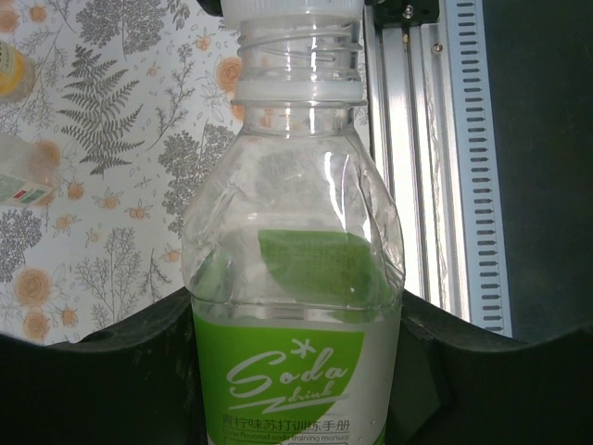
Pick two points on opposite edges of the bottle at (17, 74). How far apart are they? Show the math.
Actual size ≈ 5.5 cm
Opposite edges: (17, 50), (17, 101)
Size in pixels = 101 - 50 = 51 px
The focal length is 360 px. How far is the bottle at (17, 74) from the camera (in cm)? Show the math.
Distance from the camera = focal length · actual size / size in pixels = 360 · 5.5 / 51 = 38.8 cm
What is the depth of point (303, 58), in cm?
7.8
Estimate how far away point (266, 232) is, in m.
0.083
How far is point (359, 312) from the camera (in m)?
0.081
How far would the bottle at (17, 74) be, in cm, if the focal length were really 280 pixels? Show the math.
Distance from the camera = focal length · actual size / size in pixels = 280 · 5.5 / 51 = 30.2 cm
